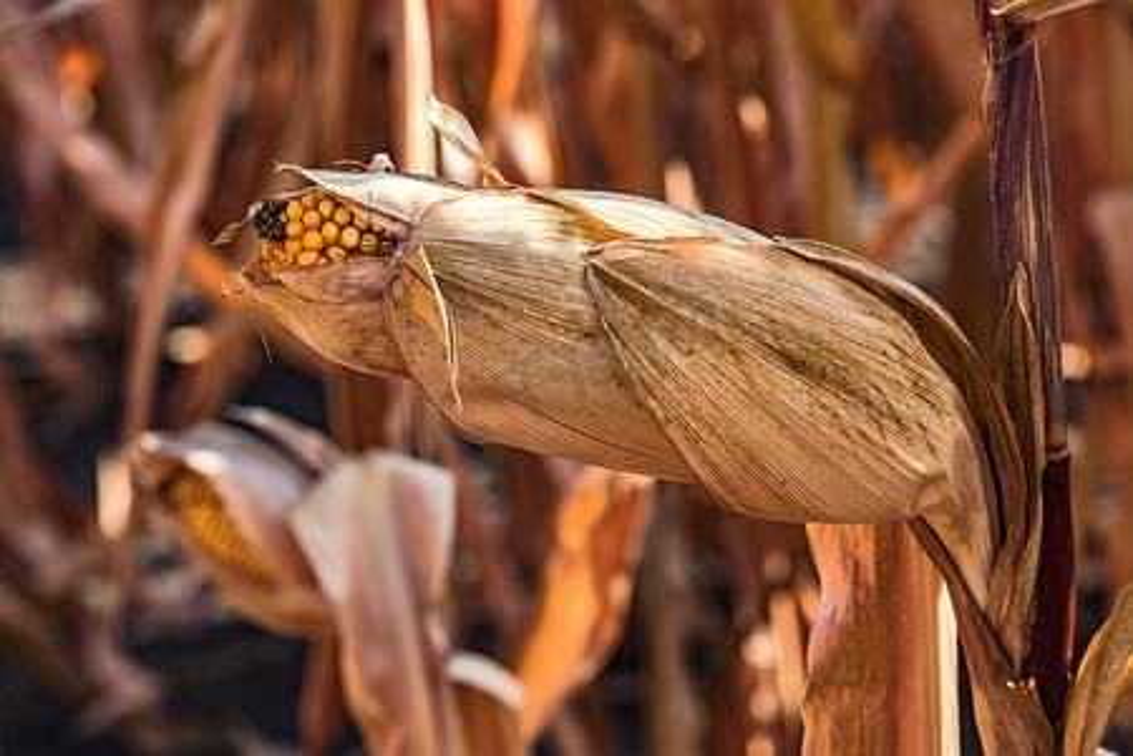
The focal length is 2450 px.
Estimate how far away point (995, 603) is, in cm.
72.3
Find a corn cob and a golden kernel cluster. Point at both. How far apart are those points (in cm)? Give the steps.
Corn cob: pixel (668, 349), depth ≈ 66.9 cm
Golden kernel cluster: pixel (315, 233), depth ≈ 66.4 cm
Gap across the image ≈ 10.1 cm
Depth gap = 66.9 - 66.4 = 0.5 cm
Straight-line distance = √(gap across the image² + depth gap²) = √(10.1² + 0.5²) = 10.1 cm
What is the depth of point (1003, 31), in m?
0.69
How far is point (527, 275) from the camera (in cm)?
66.7
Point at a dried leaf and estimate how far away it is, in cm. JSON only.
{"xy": [794, 391], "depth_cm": 67.8}
